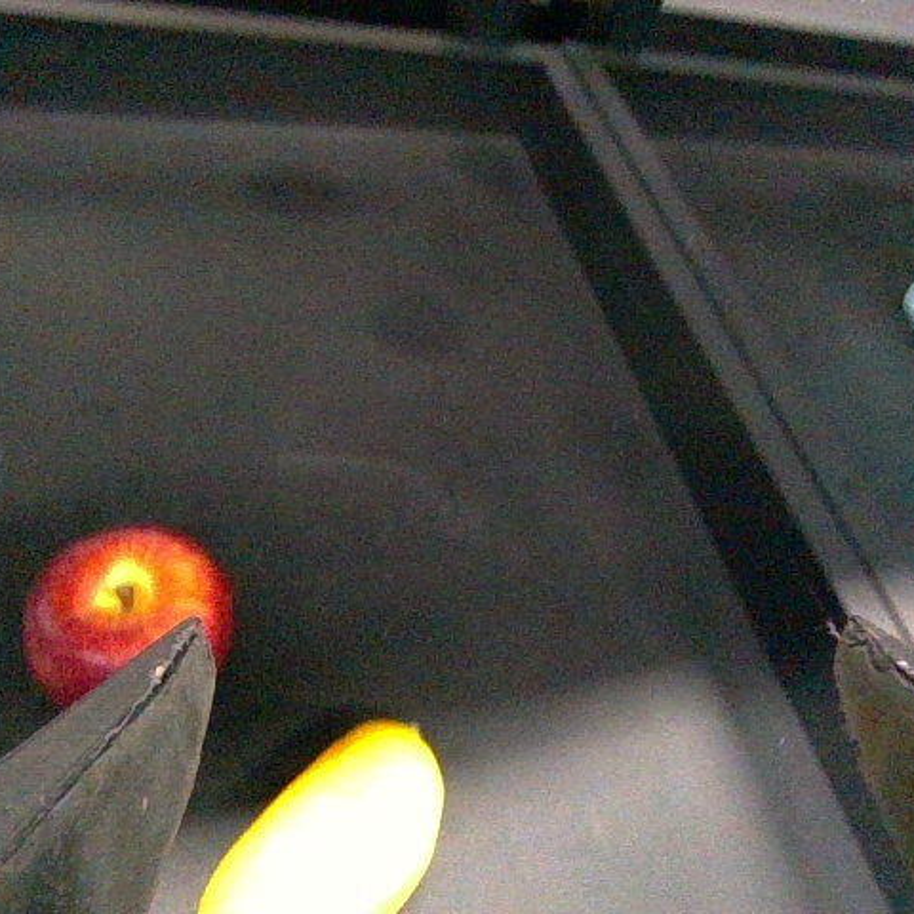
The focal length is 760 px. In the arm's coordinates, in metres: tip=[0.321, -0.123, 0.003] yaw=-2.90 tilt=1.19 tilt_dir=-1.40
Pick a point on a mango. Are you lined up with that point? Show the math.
Mango: pixel (330, 829)
Spot straight below the gripper: (352, 889)
Error right in the image ≈ -0.010 m
Error up in the image ≈ 0.019 m
Image right, in the arm's axes = (cos(yaw), sin(yaw)) = (cos(-2.90), sin(-2.90)) = (-0.971, -0.239)
Image up, in the arm's axes = (-sin(yaw), cos(yaw)) = (0.239, -0.971)
Move = error right × image right + error up × image up = -0.010 × (-0.971, -0.239) + 0.019 × (0.239, -0.971) = (0.014, -0.016) m
Goal = tip + move = (0.321, -0.123) + (0.014, -0.016) = (0.335, -0.139) m
Distance to move = √(0.014² + (-0.016)²) = 0.021 m
Lined up (within 0.02 m)? 0.021 ≥ 0.02, so no
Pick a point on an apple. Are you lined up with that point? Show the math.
Apple: pixel (126, 606)
Spot straight below the gripper: (352, 889)
Error right in the image ≈ -0.094 m
Error up in the image ≈ 0.084 m
Image right, in the arm's axes = (cos(yaw), sin(yaw)) = (cos(-2.90), sin(-2.90)) = (-0.971, -0.239)
Image up, in the arm's axes = (-sin(yaw), cos(yaw)) = (0.239, -0.971)
Move = error right × image right + error up × image up = -0.094 × (-0.971, -0.239) + 0.084 × (0.239, -0.971) = (0.111, -0.059) m
Goal = tip + move = (0.321, -0.123) + (0.111, -0.059) = (0.432, -0.182) m
Distance to move = √(0.111² + (-0.059)²) = 0.126 m
Lined up (within 0.02 m)? 0.126 ≥ 0.02, so no
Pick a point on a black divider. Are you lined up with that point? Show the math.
Black divider: pixel (694, 421)
Spot straight below the gripper: (352, 889)
Error right in the image ≈ 0.184 m
Error up in the image ≈ 0.261 m
Image right, in the arm's axes = (cos(yaw), sin(yaw)) = (cos(-2.90), sin(-2.90)) = (-0.971, -0.239)
Image up, in the arm's axes = (-sin(yaw), cos(yaw)) = (0.239, -0.971)
Move = error right × image right + error up × image up = 0.184 × (-0.971, -0.239) + 0.261 × (0.239, -0.971) = (-0.116, -0.297) m
Goal = tip + move = (0.321, -0.123) + (-0.116, -0.297) = (0.205, -0.420) m
Distance to move = √((-0.116)² + (-0.297)²) = 0.319 m
Lined up (within 0.02 m)? 0.319 ≥ 0.02, so no
